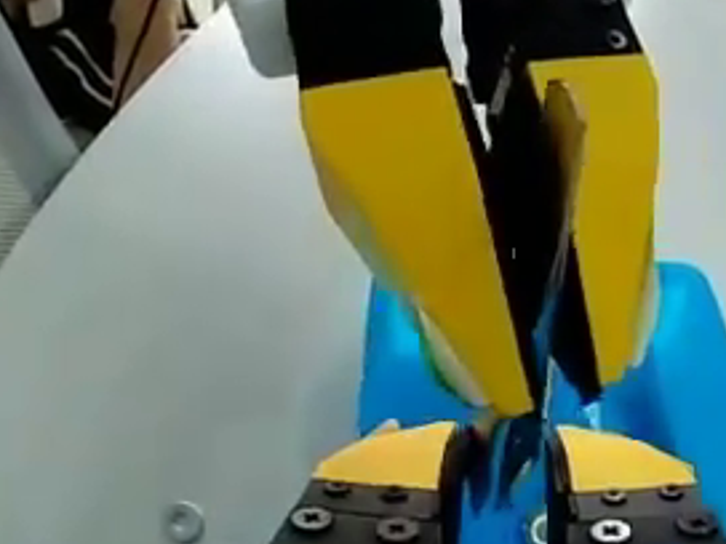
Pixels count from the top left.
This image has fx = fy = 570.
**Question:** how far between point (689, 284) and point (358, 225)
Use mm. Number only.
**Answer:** 159

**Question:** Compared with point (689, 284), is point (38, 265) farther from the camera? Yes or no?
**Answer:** Yes

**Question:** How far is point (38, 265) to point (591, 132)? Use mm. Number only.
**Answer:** 288

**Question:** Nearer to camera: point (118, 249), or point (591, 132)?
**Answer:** point (591, 132)

